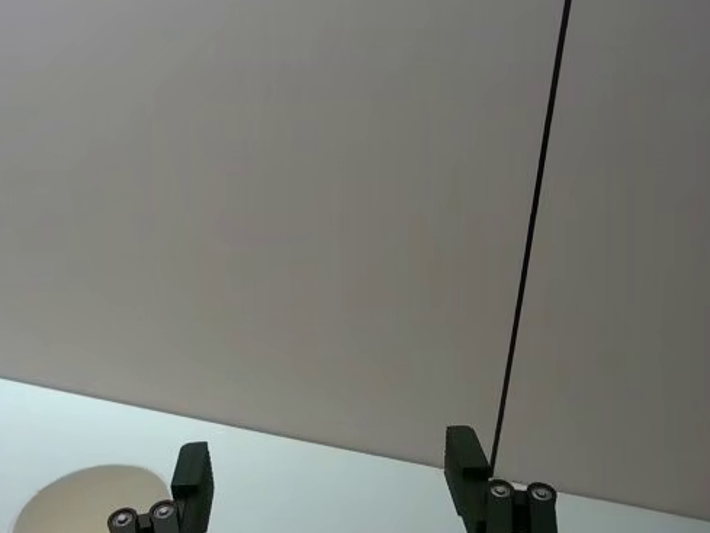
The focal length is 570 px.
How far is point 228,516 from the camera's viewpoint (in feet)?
1.512

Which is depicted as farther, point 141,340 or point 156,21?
point 141,340

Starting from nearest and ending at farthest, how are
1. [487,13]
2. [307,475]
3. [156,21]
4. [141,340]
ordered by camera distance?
1. [487,13]
2. [156,21]
3. [307,475]
4. [141,340]

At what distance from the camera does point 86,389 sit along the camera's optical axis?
2.008 ft

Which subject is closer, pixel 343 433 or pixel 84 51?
pixel 84 51

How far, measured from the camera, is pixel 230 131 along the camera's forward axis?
472 millimetres

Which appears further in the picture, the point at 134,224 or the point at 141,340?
the point at 141,340

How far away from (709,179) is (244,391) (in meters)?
0.422

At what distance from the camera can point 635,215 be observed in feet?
1.365

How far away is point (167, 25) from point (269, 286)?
233 millimetres

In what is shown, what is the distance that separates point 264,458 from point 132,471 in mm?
203

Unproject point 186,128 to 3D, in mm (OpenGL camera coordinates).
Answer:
(-144, 117, -481)

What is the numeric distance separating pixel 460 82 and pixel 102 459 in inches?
17.92

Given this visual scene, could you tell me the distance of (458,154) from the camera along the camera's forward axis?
433 millimetres

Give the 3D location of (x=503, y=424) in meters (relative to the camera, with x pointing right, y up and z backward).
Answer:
(0.127, -0.137, -0.498)

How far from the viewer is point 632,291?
43.3cm

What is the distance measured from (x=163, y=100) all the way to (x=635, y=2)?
0.355 metres

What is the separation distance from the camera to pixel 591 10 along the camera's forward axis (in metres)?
0.382

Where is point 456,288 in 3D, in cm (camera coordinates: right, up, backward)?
(8.1, -1.8, -46.7)

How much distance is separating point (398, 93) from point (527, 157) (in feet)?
0.343

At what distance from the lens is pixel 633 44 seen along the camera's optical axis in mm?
383

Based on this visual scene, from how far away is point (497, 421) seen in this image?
500mm

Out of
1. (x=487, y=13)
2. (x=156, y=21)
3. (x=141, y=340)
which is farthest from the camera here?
(x=141, y=340)
